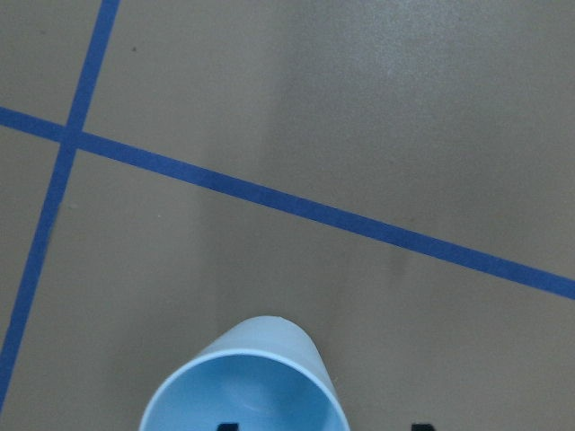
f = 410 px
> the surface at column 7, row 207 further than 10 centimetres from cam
yes
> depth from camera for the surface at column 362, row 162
22.1 centimetres
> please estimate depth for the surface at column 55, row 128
22.9 centimetres
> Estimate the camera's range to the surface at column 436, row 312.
22.1 centimetres
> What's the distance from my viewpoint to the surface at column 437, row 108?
21.7 centimetres
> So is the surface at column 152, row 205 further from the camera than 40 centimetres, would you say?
no
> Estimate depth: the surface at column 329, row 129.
22.1 centimetres
